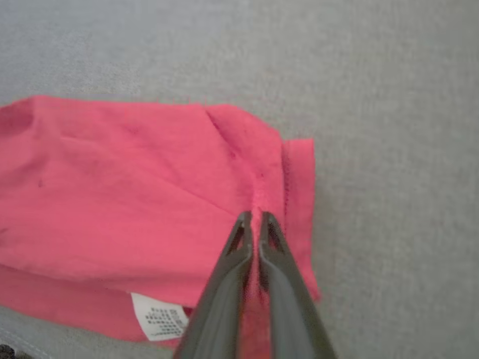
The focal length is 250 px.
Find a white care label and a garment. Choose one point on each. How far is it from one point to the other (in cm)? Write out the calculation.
White care label: at (160, 317), depth ≈ 14.7 cm
Garment: at (107, 184), depth ≈ 16.5 cm
Gap across the image ≈ 9.1 cm
Depth gap = 16.5 - 14.7 = 1.8 cm
Total distance = √(gap across the image² + depth gap²) = √(9.1² + 1.8²) = 9.3 cm
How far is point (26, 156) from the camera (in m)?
0.176
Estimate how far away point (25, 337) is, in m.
0.158
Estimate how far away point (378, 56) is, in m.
0.164
